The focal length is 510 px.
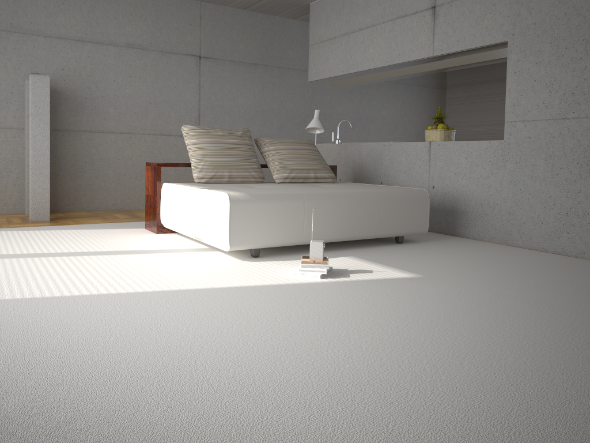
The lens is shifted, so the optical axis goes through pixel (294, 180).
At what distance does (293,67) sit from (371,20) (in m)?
2.36

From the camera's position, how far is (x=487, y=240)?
510cm

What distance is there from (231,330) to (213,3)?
258 inches

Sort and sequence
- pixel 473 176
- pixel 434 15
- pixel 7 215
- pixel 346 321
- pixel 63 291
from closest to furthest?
pixel 346 321 < pixel 63 291 < pixel 473 176 < pixel 434 15 < pixel 7 215

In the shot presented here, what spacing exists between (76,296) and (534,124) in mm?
4039

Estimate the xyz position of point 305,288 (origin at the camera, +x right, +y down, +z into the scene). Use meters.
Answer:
(0.06, 0.66, 3.12)

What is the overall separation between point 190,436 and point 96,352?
78 cm

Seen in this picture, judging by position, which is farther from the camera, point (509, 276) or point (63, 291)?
point (509, 276)

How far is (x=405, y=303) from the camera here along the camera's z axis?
2828 millimetres

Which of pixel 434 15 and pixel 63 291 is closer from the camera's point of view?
pixel 63 291

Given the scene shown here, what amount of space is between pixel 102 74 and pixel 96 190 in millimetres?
1606

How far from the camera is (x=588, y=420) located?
1580mm

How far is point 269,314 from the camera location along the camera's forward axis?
258 cm

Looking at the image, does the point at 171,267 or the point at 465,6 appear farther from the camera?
the point at 465,6

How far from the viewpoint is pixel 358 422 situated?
154 centimetres

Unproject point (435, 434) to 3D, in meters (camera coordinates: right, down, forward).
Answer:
(0.41, 0.74, 1.48)

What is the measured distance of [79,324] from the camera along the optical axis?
2.37m

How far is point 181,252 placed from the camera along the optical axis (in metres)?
4.19

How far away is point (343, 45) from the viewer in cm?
706

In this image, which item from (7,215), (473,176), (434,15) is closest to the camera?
(473,176)

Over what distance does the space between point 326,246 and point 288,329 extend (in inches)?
90.6

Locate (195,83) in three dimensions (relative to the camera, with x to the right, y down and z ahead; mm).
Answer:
(-1516, -1484, 7771)

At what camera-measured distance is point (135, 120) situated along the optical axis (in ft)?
24.0
